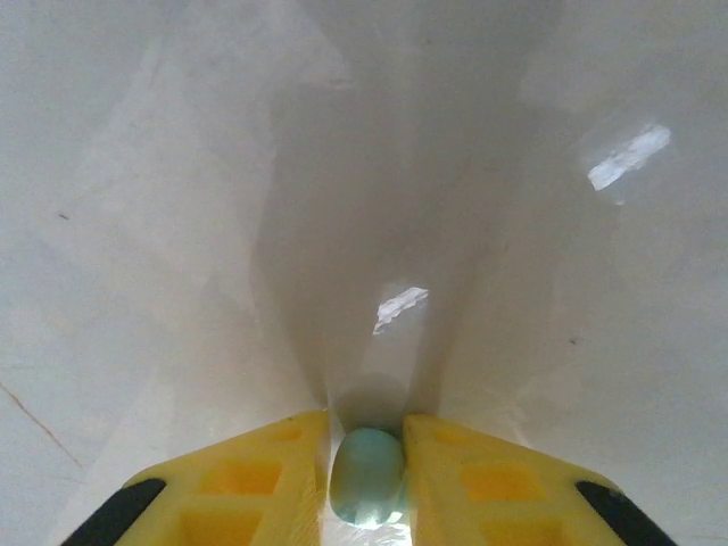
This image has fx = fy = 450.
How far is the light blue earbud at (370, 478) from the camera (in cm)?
8.6
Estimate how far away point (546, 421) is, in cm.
8.4
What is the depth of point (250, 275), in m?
0.073
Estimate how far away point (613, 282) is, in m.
0.066
